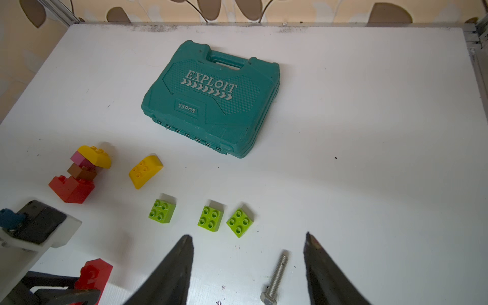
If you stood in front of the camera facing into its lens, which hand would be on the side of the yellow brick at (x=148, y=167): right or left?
right

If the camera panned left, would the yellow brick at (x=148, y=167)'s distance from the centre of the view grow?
no

